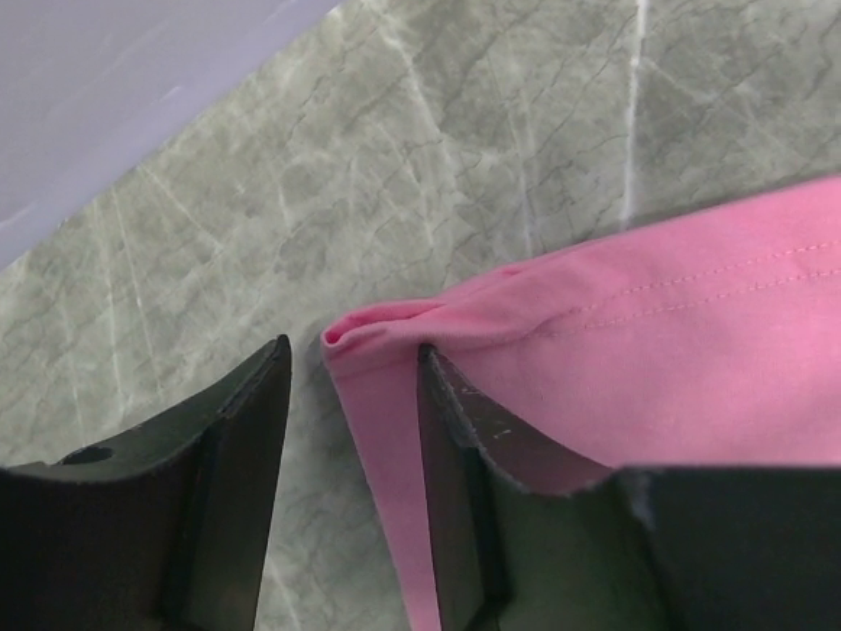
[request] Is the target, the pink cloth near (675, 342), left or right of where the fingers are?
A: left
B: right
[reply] B
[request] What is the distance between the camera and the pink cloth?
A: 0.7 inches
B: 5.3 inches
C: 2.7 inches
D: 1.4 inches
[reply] B
